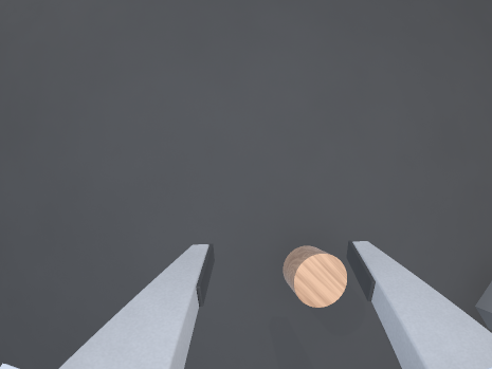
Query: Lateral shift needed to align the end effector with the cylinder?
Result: 17 millimetres to the right
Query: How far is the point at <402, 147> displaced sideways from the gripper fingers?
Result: 79 millimetres to the right
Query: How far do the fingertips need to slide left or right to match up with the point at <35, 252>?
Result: 144 millimetres to the left
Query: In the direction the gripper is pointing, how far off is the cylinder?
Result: 14 millimetres
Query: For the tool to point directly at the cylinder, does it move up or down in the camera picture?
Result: down
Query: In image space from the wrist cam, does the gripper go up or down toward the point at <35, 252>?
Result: down
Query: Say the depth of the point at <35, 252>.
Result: 140 millimetres
